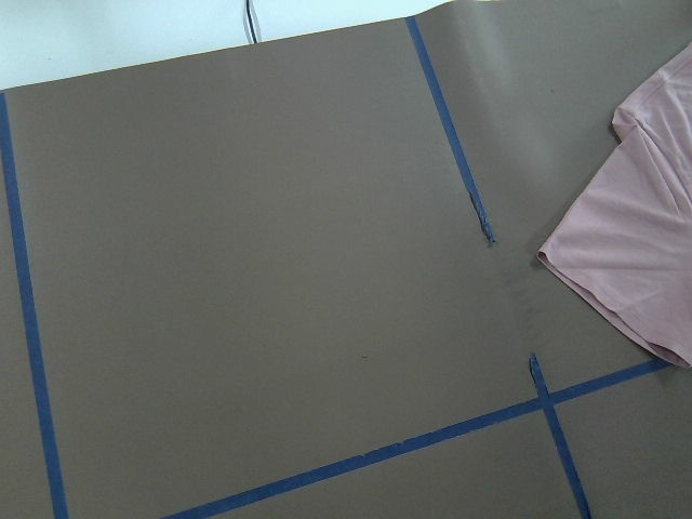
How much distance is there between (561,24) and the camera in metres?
0.539

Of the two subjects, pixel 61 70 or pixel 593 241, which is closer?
pixel 593 241

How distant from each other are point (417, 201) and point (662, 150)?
26.7 centimetres

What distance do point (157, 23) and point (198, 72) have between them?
16.8 cm

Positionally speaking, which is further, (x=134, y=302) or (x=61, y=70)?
(x=61, y=70)

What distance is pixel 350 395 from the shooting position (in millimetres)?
424

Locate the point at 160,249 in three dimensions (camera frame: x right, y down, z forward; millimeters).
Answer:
(-161, -12, 437)

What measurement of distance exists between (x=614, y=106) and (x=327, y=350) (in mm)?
390

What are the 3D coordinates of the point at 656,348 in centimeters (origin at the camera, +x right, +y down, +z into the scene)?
(28.5, 7.9, 46.1)

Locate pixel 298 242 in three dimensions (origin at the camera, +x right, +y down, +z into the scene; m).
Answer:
(-0.043, -0.018, 0.451)

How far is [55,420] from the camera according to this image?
39.7 centimetres

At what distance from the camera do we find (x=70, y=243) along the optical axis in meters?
0.430

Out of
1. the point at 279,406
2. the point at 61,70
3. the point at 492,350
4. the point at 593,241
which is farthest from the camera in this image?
the point at 61,70

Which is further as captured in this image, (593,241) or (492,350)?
(593,241)

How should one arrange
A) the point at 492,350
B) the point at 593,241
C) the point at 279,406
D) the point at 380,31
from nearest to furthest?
the point at 279,406, the point at 492,350, the point at 593,241, the point at 380,31

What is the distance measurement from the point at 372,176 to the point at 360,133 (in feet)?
0.149

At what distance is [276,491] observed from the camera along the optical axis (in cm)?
40.1

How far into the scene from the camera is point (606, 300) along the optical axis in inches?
18.43

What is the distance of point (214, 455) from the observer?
40.2 cm

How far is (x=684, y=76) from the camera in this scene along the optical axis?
1.770 ft

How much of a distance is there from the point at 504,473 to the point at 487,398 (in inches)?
2.43

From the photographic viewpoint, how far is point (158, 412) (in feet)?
1.331

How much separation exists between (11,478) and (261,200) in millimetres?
295
